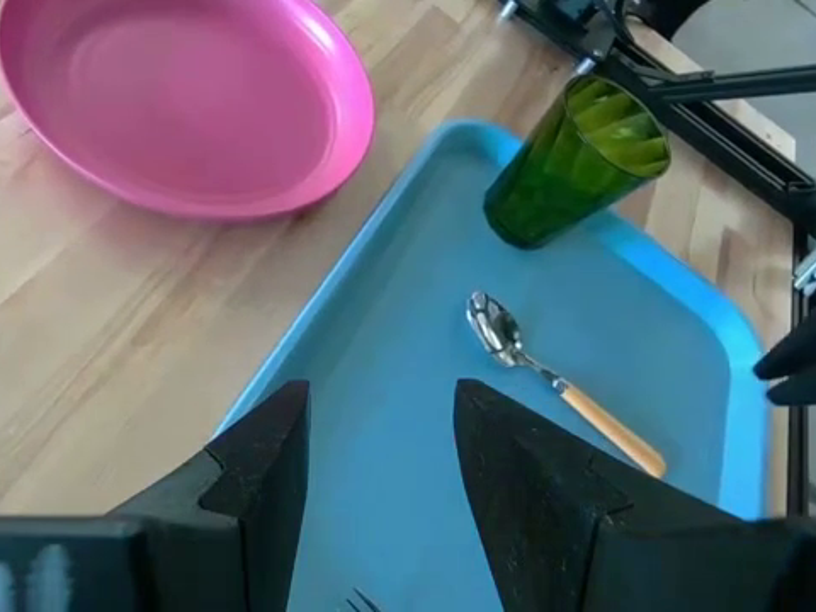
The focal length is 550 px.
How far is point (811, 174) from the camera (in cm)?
65.5
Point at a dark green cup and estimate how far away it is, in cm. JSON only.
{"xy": [594, 153], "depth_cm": 36.0}
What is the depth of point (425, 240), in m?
0.42
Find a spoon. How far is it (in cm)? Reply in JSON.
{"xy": [492, 320], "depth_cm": 39.6}
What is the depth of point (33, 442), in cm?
27.2
